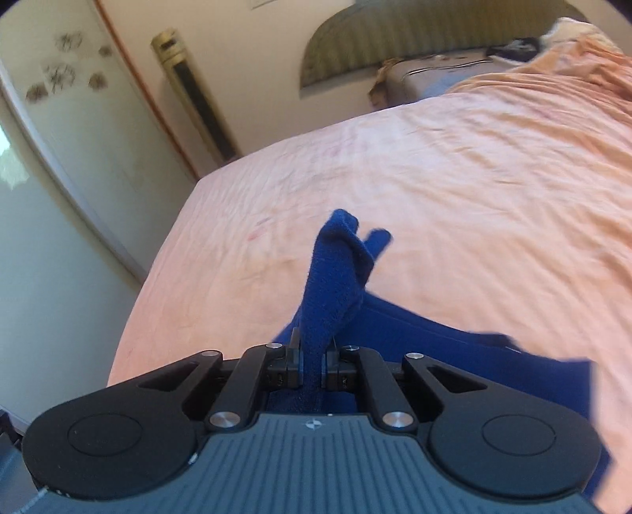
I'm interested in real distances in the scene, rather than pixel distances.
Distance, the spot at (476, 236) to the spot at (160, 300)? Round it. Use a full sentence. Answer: The distance of the spot at (476, 236) from the spot at (160, 300) is about 43 cm.
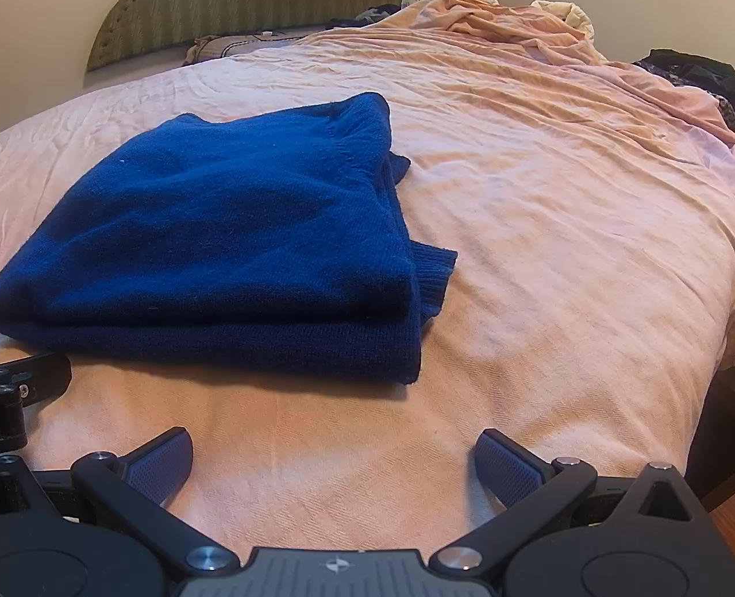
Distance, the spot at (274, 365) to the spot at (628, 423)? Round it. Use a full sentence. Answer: The distance of the spot at (274, 365) from the spot at (628, 423) is about 14 cm.
